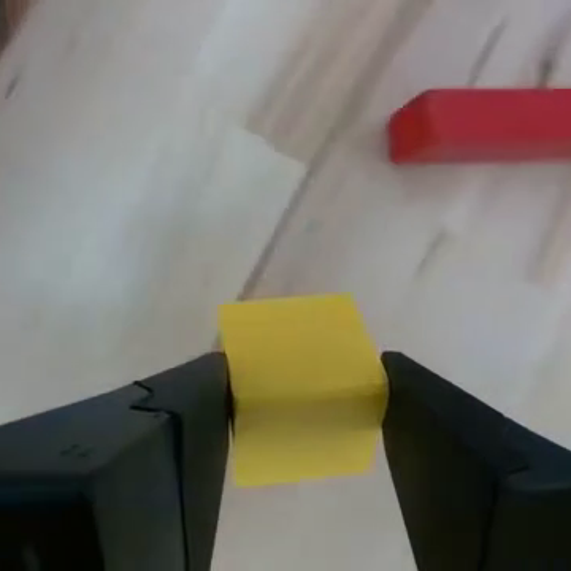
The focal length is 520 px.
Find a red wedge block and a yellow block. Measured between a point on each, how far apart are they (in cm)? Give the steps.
Red wedge block: at (459, 126), depth ≈ 13.0 cm
Yellow block: at (306, 373), depth ≈ 9.4 cm
Gap in the image plane ≈ 7.1 cm
Depth gap = 13.0 - 9.4 = 3.6 cm
Straight-line distance = √(gap in the image plane² + depth gap²) = √(7.1² + 3.6²) = 8.0 cm
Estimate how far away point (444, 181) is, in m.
0.15
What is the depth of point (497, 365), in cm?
15.9
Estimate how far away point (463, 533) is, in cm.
6.8
